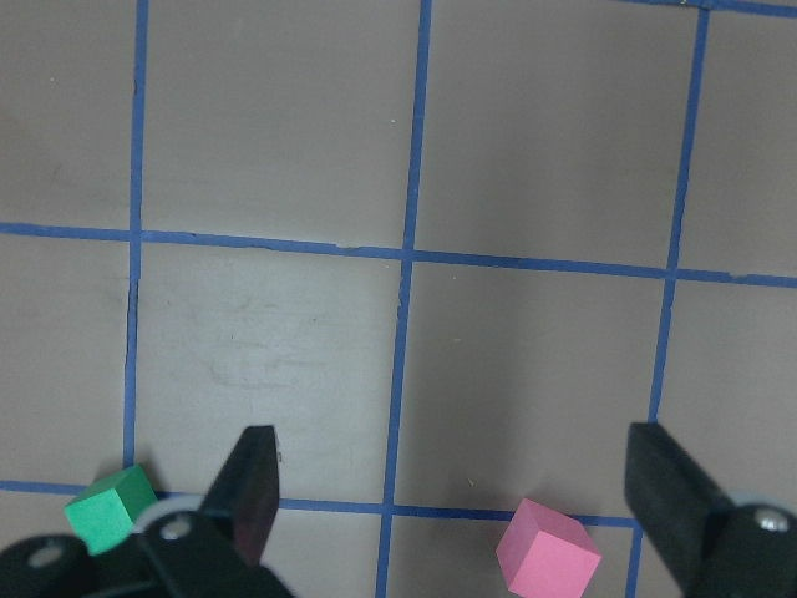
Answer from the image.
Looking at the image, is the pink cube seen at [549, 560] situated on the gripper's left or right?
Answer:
Should be right.
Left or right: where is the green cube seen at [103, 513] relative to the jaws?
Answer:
Confirmed: left.
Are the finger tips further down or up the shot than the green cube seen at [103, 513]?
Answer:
The finger tips are further up in the shot.
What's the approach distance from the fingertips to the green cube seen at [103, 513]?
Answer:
I'd say 278 millimeters.
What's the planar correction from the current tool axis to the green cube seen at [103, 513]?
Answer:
You'd move 269 millimeters to the left and 203 millimeters down.
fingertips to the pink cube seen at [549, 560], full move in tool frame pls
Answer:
The TCP reaches the pink cube seen at [549, 560] after a tool-frame translation of 101 millimeters to the right, 247 millimeters down and 289 millimeters forward.
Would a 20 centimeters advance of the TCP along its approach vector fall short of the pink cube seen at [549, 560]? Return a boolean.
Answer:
true
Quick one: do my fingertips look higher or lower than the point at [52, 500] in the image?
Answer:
In the image, the fingertips appear higher than the point at [52, 500].
